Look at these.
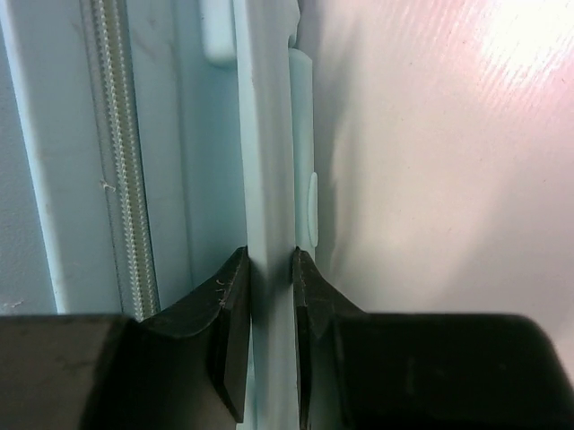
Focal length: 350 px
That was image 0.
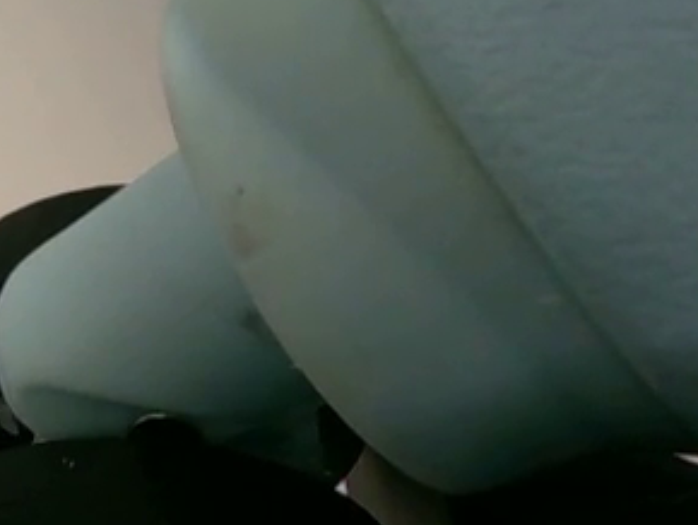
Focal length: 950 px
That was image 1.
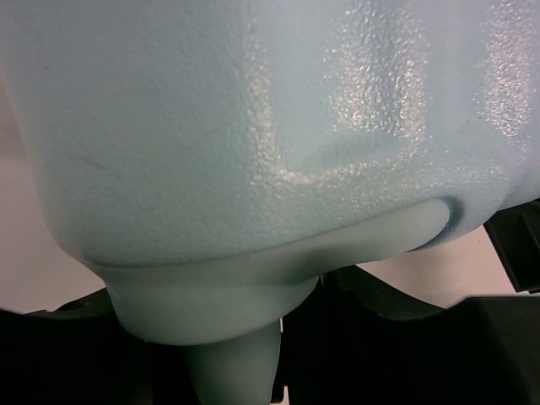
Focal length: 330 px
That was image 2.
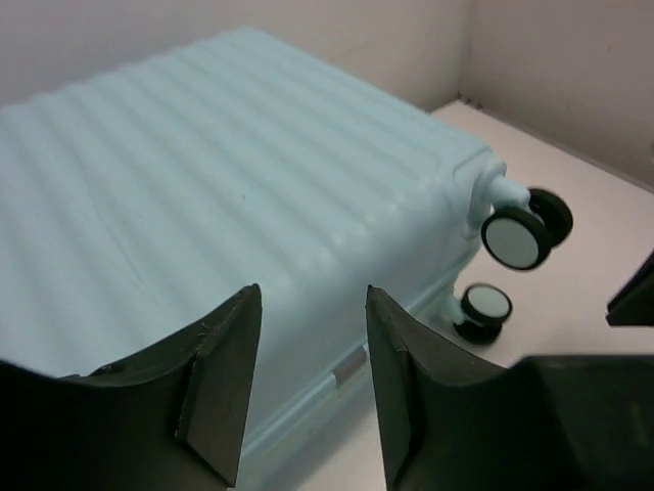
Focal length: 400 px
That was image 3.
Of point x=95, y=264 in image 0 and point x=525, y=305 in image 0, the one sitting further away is point x=525, y=305 in image 0.
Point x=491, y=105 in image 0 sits 5.8 inches from the camera.
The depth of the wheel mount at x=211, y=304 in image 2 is 2.5 inches.
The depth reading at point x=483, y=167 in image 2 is 2.9 inches.
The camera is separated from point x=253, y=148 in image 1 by 2.6 inches.
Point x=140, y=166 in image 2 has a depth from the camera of 2.0 inches.
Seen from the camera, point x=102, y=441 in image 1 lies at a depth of 3.3 inches.
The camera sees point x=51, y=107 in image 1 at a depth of 11.6 inches.
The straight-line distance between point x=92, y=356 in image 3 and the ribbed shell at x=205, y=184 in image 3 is 5.5 inches.
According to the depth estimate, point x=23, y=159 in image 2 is 8.7 inches from the camera.
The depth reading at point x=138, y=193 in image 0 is 5.5 inches.
